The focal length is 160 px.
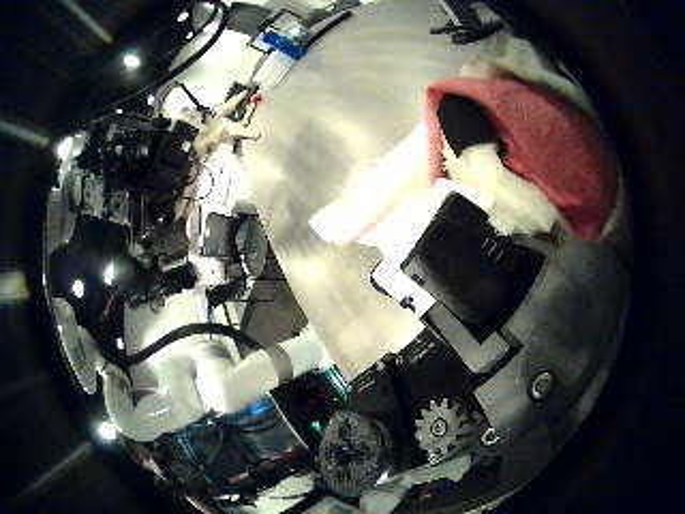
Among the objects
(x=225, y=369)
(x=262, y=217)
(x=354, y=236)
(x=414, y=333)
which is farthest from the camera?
(x=262, y=217)

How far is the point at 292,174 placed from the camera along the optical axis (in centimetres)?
36.5

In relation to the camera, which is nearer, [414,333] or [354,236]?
[354,236]

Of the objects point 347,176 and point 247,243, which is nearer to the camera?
point 347,176

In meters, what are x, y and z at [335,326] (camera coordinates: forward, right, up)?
(0.276, -0.003, -0.133)

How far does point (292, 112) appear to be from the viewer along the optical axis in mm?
389

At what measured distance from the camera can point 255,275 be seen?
1.294m

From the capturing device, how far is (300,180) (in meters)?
0.341

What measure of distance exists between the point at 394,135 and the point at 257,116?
0.830m

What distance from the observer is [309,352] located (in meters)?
0.361

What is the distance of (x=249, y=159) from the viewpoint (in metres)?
0.598

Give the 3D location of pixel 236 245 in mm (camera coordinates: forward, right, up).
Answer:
(1432, -984, 76)

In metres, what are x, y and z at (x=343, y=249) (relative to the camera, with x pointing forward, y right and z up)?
(0.264, 0.012, 0.006)

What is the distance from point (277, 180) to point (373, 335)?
438 mm

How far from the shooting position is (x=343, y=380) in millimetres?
377

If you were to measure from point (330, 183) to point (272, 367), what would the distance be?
39.4cm

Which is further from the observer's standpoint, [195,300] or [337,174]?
[195,300]

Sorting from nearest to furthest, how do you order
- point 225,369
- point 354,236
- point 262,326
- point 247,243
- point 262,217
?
1. point 354,236
2. point 225,369
3. point 262,217
4. point 247,243
5. point 262,326

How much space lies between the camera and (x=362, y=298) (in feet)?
0.785

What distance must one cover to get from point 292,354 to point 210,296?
1.572m

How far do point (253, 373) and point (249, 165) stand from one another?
734 millimetres

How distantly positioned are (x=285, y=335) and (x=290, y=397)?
1.637 metres

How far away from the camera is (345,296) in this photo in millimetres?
261
